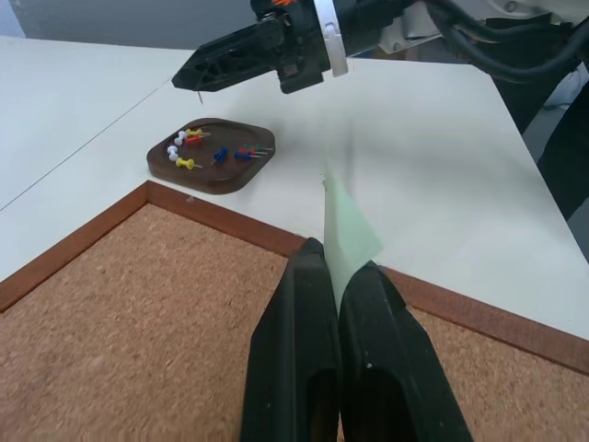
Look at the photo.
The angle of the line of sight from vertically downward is 50 degrees.
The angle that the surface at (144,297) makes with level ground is 0 degrees.
